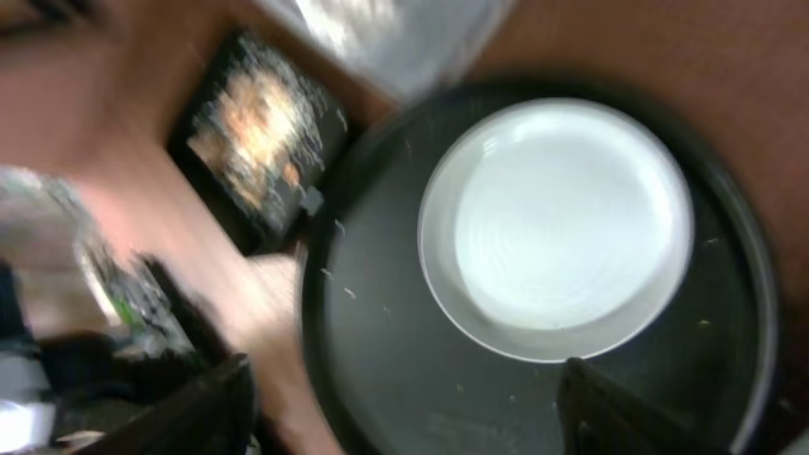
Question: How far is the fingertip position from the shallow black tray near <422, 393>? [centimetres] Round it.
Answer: 27 centimetres

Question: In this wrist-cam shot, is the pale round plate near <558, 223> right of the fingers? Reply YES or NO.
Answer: YES

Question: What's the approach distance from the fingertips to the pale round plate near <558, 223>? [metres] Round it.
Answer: 0.20 metres

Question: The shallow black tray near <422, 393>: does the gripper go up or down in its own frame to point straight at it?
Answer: down

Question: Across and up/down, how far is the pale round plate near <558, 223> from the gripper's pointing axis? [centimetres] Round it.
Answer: right: 11 centimetres, then down: 5 centimetres

